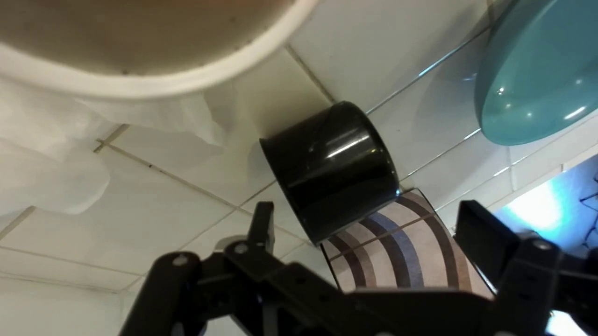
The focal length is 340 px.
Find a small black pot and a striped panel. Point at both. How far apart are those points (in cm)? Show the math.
Small black pot: at (332, 172), depth ≈ 18.1 cm
Striped panel: at (406, 254), depth ≈ 31.2 cm
Gap across the image ≈ 10.9 cm
Depth gap = 31.2 - 18.1 = 13.1 cm
Straight-line distance = √(gap across the image² + depth gap²) = √(10.9² + 13.1²) = 17.0 cm
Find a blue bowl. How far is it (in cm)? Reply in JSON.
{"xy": [537, 84], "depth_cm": 24.9}
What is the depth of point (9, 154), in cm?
15.1
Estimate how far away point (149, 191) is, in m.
0.234
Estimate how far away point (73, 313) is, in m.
0.272
